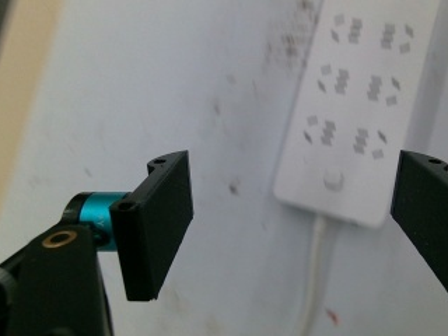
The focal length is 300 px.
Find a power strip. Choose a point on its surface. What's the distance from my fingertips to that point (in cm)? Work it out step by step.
Where the fingertips would meet: pixel (293, 185), depth: about 11.2 cm
Power strip: pixel (359, 91), depth: about 23.2 cm
Forward = object depth - fingertip depth = 23.2 - 11.2 = 12.0 cm
Right of the fingertips: about 6.2 cm
Down from the fingertips: about -6.5 cm
Total distance = sqrt(forward^2 + right^2 + down^2) = sqrt(12.0^2 + 6.2^2 + (-6.5)^2) = 15.0 cm
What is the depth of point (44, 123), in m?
0.323
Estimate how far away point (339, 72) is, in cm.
23.7
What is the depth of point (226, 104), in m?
0.283
